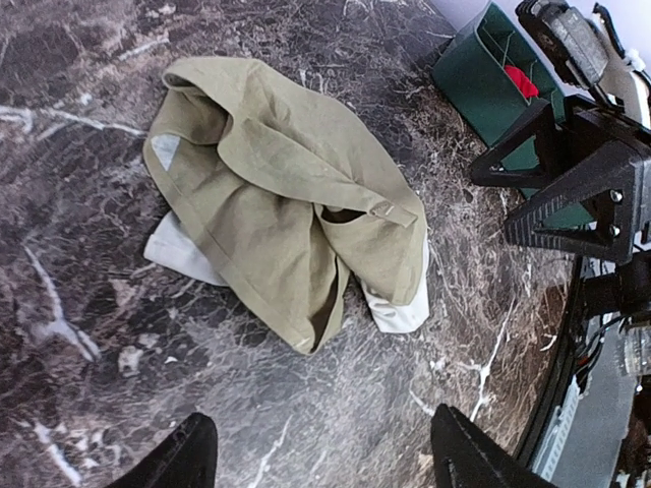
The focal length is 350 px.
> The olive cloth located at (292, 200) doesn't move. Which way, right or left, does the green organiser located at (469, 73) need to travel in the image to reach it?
left
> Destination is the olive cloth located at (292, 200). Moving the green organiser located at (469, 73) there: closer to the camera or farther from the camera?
closer
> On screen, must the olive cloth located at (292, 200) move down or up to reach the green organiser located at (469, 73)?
up
